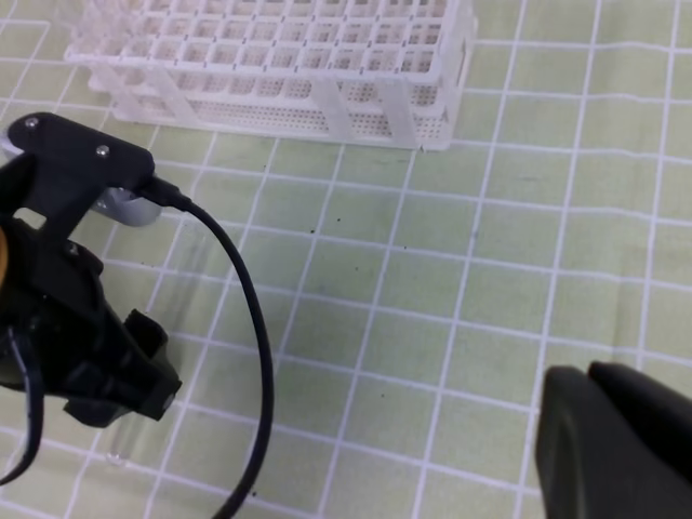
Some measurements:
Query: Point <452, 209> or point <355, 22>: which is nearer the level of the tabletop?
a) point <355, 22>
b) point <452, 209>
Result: b
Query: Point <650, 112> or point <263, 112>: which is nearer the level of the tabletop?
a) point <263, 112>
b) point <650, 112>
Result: b
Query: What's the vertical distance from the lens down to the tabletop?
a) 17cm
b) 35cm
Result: b
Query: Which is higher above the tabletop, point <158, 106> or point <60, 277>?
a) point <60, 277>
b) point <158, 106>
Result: a
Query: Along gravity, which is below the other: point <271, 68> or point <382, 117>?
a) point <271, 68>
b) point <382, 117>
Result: b
